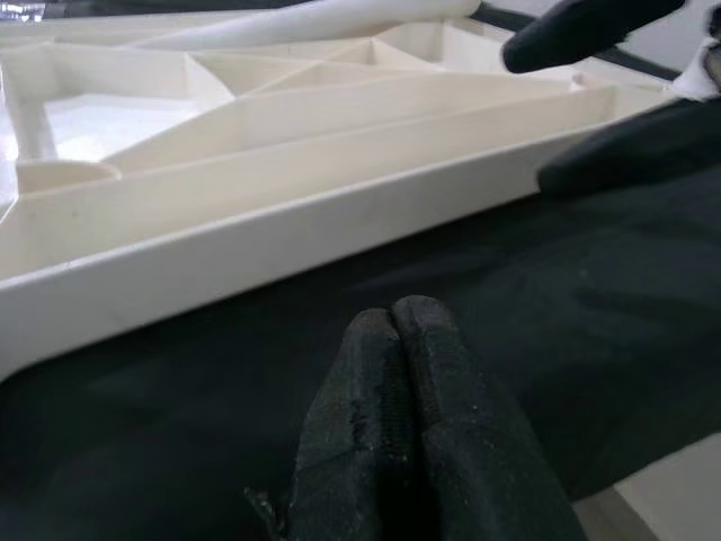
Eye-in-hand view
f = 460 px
Which is closer to where the photo was taken from, the spot at (x=550, y=348) or the spot at (x=237, y=417)?
The spot at (x=237, y=417)

Tell which is farther away: the spot at (x=655, y=281) or the spot at (x=302, y=299).
The spot at (x=655, y=281)

distance the spot at (x=147, y=396) and the spot at (x=302, y=299)
About 6.3 centimeters

Along the optical axis, what's the offset from the spot at (x=147, y=396) to the spot at (x=677, y=353)?
About 3.4 centimeters

I need to know if the spot at (x=287, y=327) is closer than 20 centimeters to the camera. (Y/N)
Y

